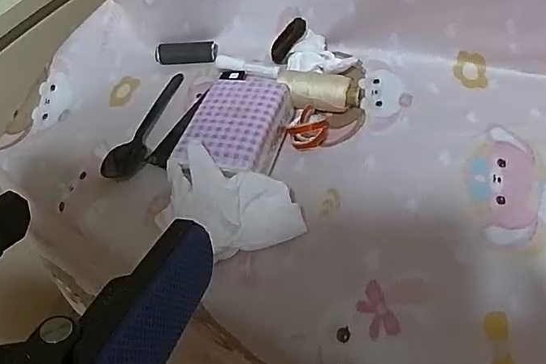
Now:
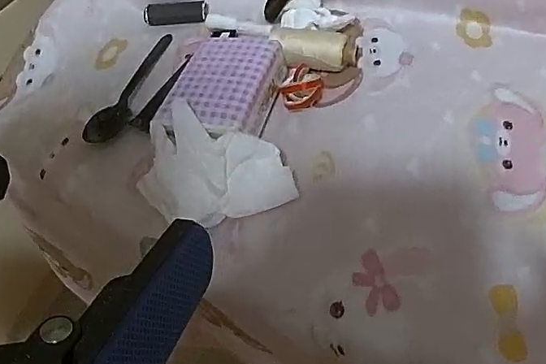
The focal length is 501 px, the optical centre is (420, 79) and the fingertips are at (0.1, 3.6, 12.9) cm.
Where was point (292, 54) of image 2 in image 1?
[299, 96]
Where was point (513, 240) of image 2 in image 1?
[506, 272]
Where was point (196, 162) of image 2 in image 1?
[211, 199]
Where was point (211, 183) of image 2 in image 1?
[225, 219]
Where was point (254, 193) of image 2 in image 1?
[265, 228]
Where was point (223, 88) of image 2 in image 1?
[235, 130]
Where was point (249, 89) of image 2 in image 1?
[259, 131]
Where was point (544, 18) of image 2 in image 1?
[536, 61]
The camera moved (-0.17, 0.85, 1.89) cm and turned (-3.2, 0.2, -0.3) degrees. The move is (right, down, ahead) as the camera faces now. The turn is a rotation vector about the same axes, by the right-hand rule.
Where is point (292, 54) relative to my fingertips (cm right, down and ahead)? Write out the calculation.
Match in image 1: (299, 96)
Lens distortion: too large to triangulate
Estimated depth ≈ 29.0 cm
Right of the camera ≈ -7.6 cm
Down from the camera ≈ -1.5 cm
Offset = (right, down, depth) − fingertips = (-7.6, -1.5, 29.0) − (0.1, 3.6, 12.9) = (-7.7, -5.1, 16.1) cm
Between the fingers? no
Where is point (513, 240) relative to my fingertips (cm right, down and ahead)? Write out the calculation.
Match in image 1: (506, 272)
Lens distortion: large, but it mostly cancels out here
With the camera's turn undone = (506, 272) rotated by (3.2, -0.2, 0.3) degrees = (502, 241)
Shift in x = 502 − 513 = -11 px
Pixels from centre = 502 − 420 = 82 px
Depth = (focal length × move right − pixels from centre × move ahead) / shift = (501 × (-0.17) − 82 × 1.89) / (-11) = (-85.17 − 154.98) / (-11) = -240.15 / (-11) = 21.8 cm
Right of the camera ≈ 4.3 cm
Down from the camera ≈ 7.4 cm
Offset = (right, down, depth) − fingertips = (4.3, 7.4, 21.8) − (0.1, 3.6, 12.9) = (4.2, 3.8, 8.9) cm
Between the fingers? no
